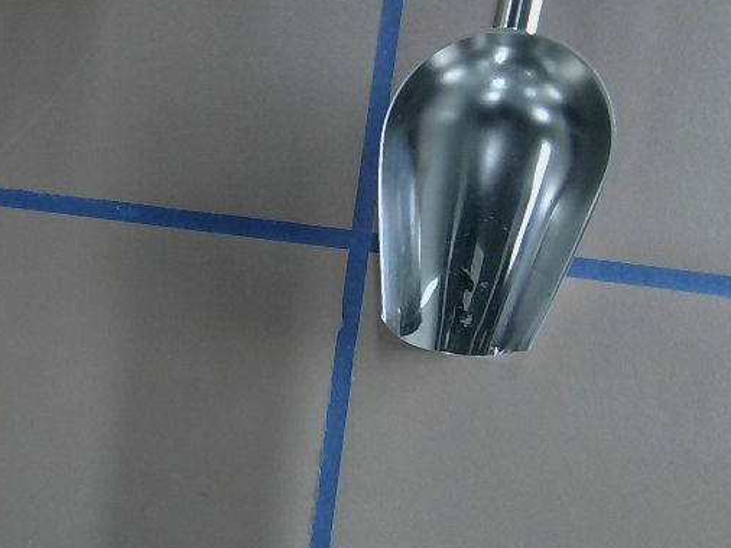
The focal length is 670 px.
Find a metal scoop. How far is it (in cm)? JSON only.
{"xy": [493, 197], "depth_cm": 29.9}
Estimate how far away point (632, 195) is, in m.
0.319
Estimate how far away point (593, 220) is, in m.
0.321
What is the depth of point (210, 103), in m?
0.342
